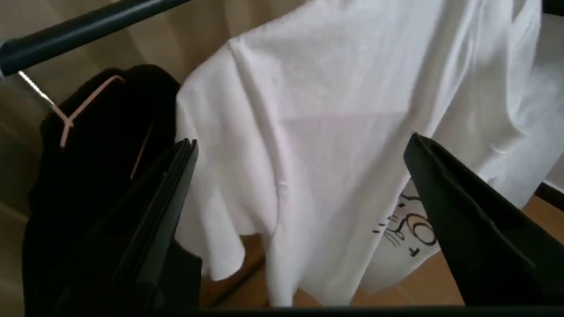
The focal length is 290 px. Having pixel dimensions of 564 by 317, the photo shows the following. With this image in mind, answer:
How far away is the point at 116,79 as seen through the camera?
15.15 inches

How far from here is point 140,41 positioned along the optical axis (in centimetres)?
59.4

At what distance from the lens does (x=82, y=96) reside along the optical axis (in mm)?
337

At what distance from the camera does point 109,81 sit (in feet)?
1.22

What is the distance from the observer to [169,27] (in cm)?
61.0
